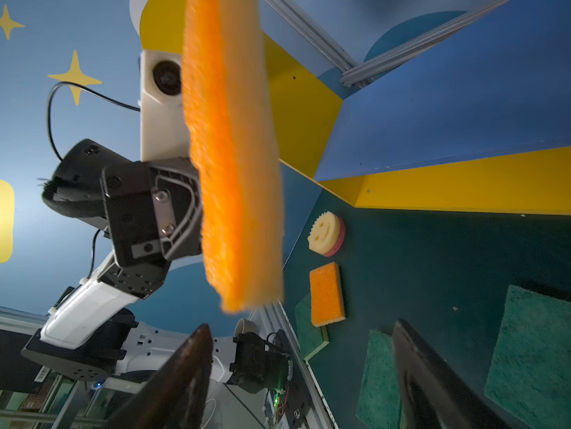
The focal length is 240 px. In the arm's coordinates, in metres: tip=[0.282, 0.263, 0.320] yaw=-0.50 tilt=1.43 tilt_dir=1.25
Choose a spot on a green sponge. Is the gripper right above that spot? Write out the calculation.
Green sponge: pixel (543, 380)
Spot straight below the gripper: (558, 421)
Error right in the image: about 0.008 m (as if seen from straight overhead; perspective puts the point's pixel left of the landing spot)
Error up in the image: about 0.027 m
Image right, in the arm's axes = (cos(yaw), sin(yaw)) = (cos(-0.50), sin(-0.50)) = (0.878, -0.479)
Image up, in the arm's axes = (-sin(yaw), cos(yaw)) = (0.479, 0.878)
Move = error right * image right + error up * image up = 0.008 * (0.878, -0.479) + 0.027 * (0.479, 0.878) = (0.020, 0.020) m
Target = tip + move = (0.282, 0.263) + (0.020, 0.020) = (0.302, 0.283) m
Distance to move = sqrt(0.020^2 + 0.020^2) = 0.028 m
Lined up (within 0.02 m)? 0.028 >= 0.02, so no
